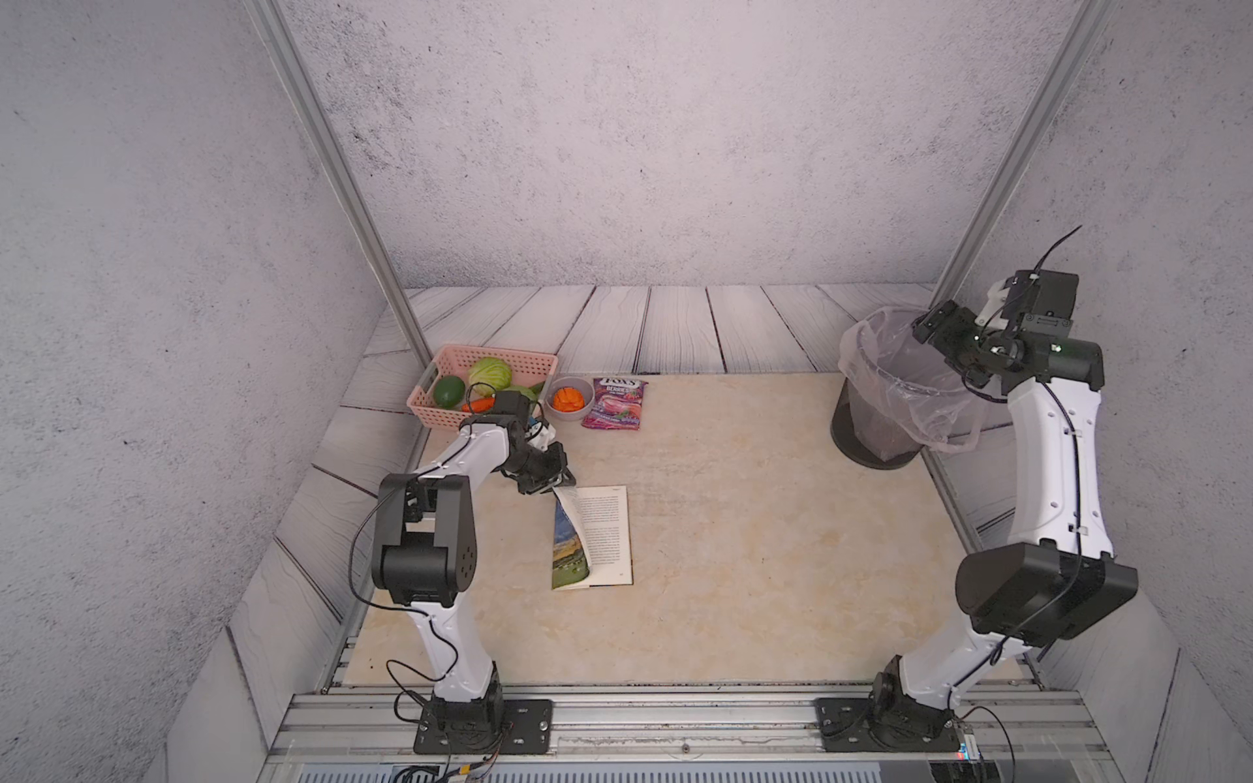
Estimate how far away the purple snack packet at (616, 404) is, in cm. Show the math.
Real size ~ 12.4 cm
Edges: (590, 399), (642, 409)
Size in pixels = sqrt((642 - 590)**2 + (409 - 399)**2) = 53 px
Focal length ~ 490 px
Distance = focal length * real size / size in pixels = 490 * 12.4 / 53 = 114.6 cm
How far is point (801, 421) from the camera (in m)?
1.142
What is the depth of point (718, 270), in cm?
104.8
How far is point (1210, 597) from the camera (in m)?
0.591
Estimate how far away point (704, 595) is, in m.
0.882
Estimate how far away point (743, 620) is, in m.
0.855
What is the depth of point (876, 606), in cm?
86.9
